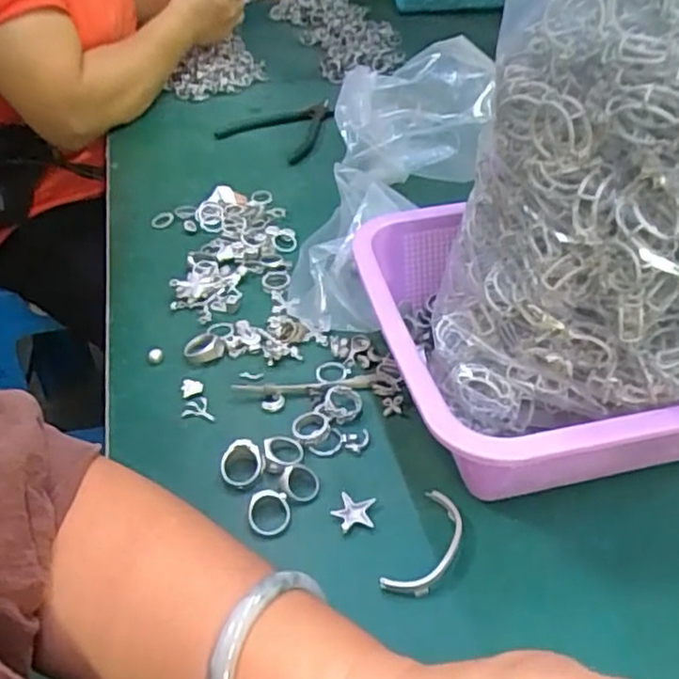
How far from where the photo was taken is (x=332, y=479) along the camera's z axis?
396 mm

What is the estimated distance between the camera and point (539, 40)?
299 mm

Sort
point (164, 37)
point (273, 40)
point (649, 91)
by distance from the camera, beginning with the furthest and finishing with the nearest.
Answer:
point (273, 40), point (164, 37), point (649, 91)

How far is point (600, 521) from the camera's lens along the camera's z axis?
37.3 centimetres

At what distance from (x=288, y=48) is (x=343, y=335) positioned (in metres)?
0.683

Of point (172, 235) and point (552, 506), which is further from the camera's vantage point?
point (172, 235)

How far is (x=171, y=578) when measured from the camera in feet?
0.895

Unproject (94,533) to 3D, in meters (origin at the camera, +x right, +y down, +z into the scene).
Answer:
(-0.105, 0.083, 0.288)

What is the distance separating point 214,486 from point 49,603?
0.127 meters

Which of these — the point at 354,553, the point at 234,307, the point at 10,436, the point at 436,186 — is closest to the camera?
the point at 10,436

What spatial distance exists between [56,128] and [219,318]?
392 mm

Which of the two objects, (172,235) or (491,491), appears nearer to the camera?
(491,491)

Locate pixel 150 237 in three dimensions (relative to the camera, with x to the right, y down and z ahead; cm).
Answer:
(-17.0, -9.2, 60.6)

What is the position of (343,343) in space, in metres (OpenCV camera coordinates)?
(0.003, 0.003, 0.482)

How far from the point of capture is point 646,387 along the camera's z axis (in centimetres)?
32.2

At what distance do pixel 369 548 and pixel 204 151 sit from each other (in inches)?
20.73

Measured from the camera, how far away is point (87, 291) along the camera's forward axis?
3.093 ft

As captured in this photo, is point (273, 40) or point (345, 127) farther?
point (273, 40)

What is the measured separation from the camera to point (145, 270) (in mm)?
568

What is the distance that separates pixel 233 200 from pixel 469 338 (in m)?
0.340

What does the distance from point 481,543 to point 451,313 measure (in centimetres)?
12.7

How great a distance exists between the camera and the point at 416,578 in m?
0.342

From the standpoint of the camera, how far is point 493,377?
354 millimetres
